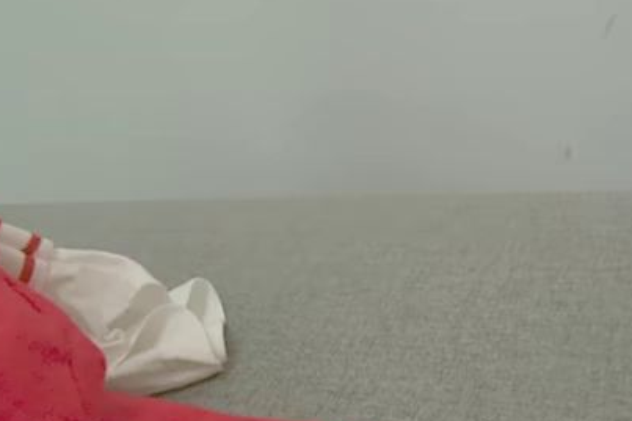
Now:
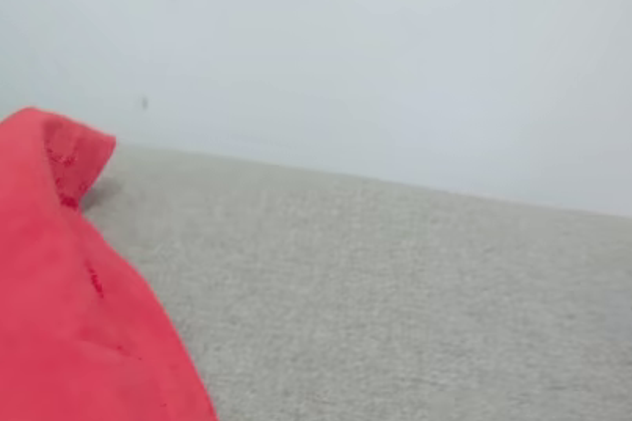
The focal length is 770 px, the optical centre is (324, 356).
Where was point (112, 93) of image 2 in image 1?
[528, 143]
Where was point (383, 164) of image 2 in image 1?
out of view
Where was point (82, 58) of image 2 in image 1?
[498, 113]
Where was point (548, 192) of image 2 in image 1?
out of view
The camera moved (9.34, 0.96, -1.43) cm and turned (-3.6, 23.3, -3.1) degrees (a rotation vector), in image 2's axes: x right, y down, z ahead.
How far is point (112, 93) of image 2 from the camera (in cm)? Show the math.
Match in image 1: (528, 143)
Lens distortion: small
With the camera's turn undone = (528, 143) rotated by (3.6, -23.3, 3.1) degrees = (223, 99)
Disparity in x = 223 − 112 = 111 px
Pixels from centre = 223 − 324 = -101 px
Depth = (focal length × move right − pixels from centre × move ahead) ÷ disparity = (770 × 9.34 − (-101) × (-1.43)) ÷ 111 = (7191.8 − 144.43) ÷ 111 = 7047.37 ÷ 111 = 63.5 cm
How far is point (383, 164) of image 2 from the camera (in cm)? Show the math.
Match in image 1: out of view, so can't triangulate
Estimated depth ≈ 64.4 cm
